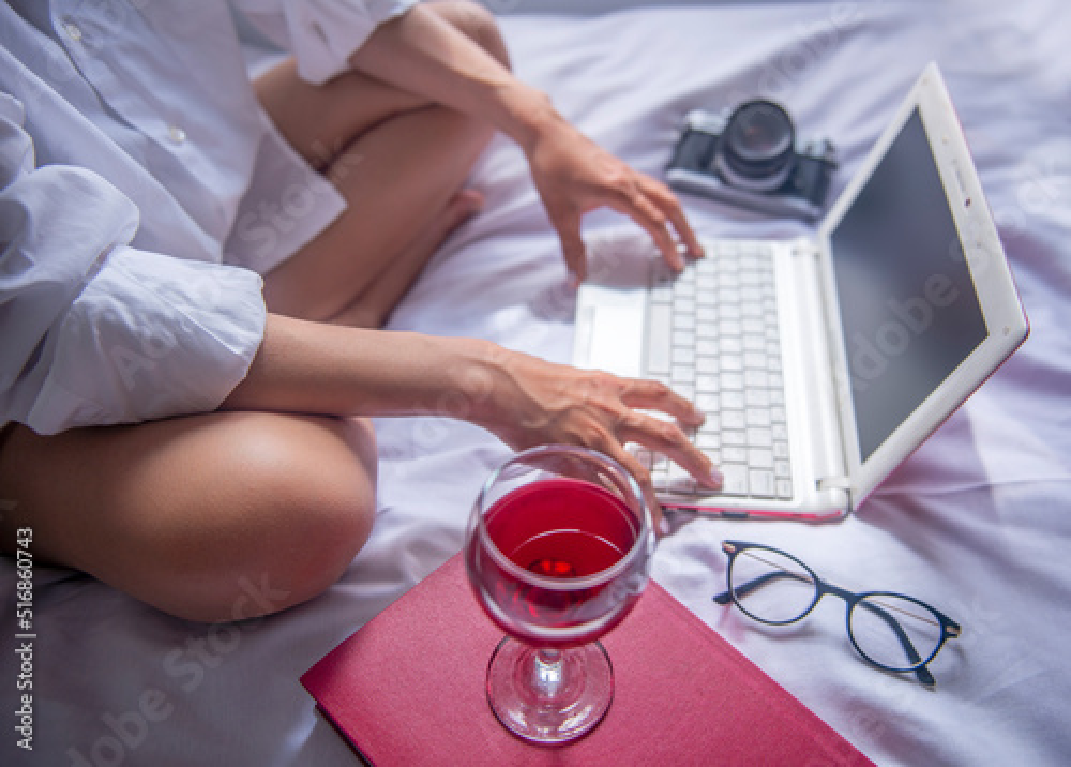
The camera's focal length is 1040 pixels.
(1) Tell me how long the eyeglasses is, end to end. Round it.
Solution: 0.14 m
(2) Which is the far one, the eyeglasses or the laptop keyboard?
Solution: the laptop keyboard
(3) Find the depth of the white laptop. Round it.
Solution: 0.74 m
(4) Measure longest side of the vintage film camera. Round it.
Solution: 0.13 m
